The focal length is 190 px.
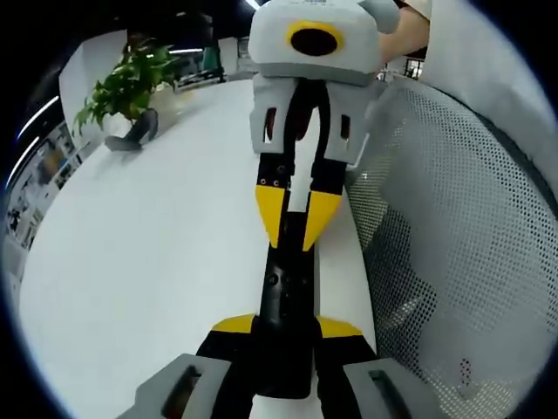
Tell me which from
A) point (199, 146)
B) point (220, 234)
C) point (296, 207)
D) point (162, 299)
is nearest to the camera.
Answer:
point (162, 299)

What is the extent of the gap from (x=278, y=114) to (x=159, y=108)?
0.494m

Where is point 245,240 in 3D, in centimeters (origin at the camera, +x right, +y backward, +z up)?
(-4.1, -16.8, -1.4)

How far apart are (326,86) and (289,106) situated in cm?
3.0

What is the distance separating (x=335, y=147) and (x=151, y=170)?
320 mm

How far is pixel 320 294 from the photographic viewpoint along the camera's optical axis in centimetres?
13.6

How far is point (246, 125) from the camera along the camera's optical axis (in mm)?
348

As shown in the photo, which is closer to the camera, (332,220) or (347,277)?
(347,277)

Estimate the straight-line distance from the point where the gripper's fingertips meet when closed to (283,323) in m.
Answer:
0.023

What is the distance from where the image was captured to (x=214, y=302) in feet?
0.426

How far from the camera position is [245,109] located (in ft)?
1.420

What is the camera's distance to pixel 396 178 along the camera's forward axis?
0.528 feet

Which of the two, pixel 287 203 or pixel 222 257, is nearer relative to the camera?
pixel 287 203

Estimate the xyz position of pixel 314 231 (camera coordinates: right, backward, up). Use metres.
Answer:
(0.018, -0.131, -0.005)

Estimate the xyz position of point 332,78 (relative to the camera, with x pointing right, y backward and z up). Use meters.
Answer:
(0.029, -0.091, 0.097)

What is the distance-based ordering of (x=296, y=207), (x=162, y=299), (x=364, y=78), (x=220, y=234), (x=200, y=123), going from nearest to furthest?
(x=364, y=78)
(x=162, y=299)
(x=220, y=234)
(x=296, y=207)
(x=200, y=123)

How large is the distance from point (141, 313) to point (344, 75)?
24.9 centimetres

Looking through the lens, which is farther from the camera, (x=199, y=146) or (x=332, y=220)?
(x=199, y=146)

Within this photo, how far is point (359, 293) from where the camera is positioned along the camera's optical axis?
13.5 cm

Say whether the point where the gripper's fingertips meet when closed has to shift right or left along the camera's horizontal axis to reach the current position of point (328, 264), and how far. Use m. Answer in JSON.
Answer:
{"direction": "right", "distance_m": 0.036}

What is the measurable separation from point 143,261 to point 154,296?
4.6 cm

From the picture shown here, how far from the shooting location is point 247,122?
35.7 cm

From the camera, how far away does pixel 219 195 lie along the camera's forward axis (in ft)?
0.674

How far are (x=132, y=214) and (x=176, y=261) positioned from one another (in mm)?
130

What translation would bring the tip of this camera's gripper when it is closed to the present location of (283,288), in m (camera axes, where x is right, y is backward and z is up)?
(-0.001, -0.004, 0.005)

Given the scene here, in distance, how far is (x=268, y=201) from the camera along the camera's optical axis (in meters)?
0.126

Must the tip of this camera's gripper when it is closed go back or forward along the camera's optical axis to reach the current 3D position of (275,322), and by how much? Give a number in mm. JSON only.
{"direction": "back", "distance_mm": 20}
